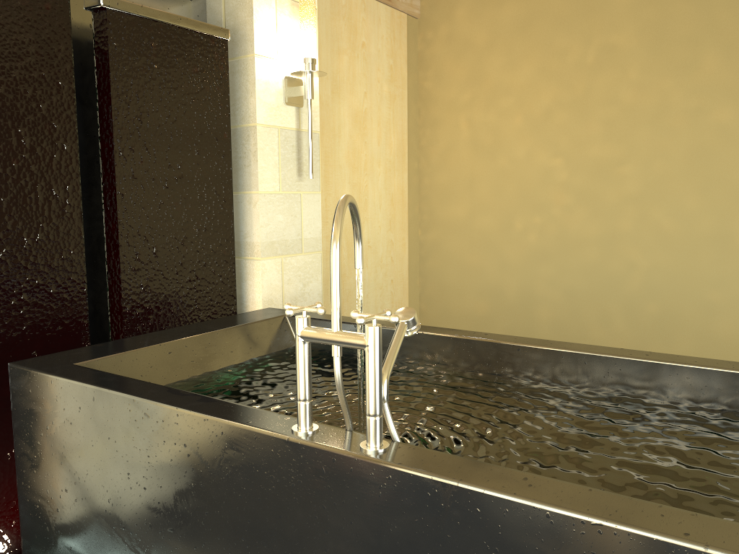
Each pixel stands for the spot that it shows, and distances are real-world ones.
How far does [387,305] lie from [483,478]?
3510 millimetres

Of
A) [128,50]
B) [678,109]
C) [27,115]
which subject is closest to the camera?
[27,115]

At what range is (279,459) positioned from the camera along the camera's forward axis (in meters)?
1.24

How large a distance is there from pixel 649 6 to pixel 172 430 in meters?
3.75

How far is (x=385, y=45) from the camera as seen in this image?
4.35 m

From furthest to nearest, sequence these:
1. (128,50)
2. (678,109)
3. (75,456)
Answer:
(678,109) > (128,50) > (75,456)

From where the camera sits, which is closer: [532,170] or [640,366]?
[640,366]

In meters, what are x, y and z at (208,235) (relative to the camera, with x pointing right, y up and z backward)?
(-0.69, 0.14, -2.74)

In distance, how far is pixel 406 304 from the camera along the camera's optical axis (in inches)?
187

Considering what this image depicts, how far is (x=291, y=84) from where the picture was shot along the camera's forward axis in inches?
122

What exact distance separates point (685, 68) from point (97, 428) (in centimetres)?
369

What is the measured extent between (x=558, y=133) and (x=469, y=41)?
0.94 metres

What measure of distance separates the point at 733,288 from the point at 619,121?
121 cm

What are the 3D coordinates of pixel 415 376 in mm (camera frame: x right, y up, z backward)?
(144, -345, -2015)

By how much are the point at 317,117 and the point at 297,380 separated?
2279 mm

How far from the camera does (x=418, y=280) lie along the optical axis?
491 centimetres

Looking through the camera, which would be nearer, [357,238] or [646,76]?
[357,238]

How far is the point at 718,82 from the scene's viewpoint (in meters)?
3.68

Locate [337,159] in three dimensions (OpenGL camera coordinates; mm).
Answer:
(-199, 672, -3974)

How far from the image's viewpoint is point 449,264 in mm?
4759

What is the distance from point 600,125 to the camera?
4.07m

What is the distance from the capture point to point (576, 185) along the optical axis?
4.18 metres

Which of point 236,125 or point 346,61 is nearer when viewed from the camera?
point 236,125
